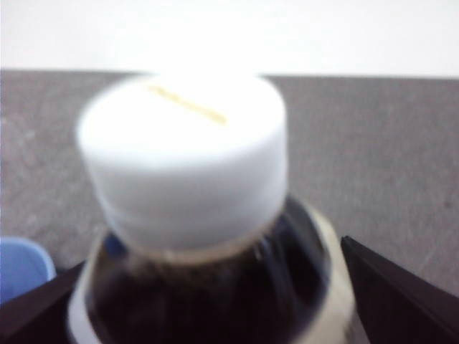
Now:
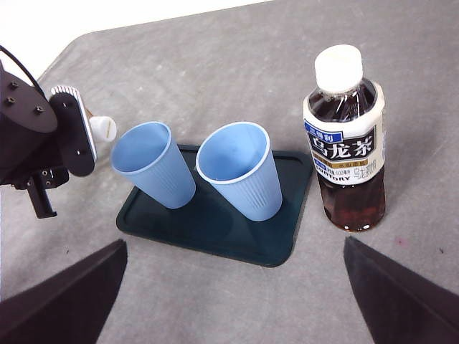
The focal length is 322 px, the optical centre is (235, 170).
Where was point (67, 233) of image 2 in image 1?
out of view
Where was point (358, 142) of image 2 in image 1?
out of view
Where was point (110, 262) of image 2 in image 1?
on the gripper
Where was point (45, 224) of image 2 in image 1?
out of view
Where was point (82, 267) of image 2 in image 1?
on the gripper
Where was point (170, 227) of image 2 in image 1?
out of view
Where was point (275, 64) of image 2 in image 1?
hidden
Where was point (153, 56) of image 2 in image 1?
[1, 107]
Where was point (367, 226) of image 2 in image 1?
out of view
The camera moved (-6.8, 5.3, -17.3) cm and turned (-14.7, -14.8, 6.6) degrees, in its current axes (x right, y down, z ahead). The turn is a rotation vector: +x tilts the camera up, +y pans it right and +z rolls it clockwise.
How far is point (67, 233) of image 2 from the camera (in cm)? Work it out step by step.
Match in image 1: out of view, so can't triangulate
Depth by eye ≈ 51.2 cm
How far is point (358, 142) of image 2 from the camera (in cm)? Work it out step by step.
Match in image 1: out of view, so can't triangulate
Depth by eye ≈ 24.5 cm
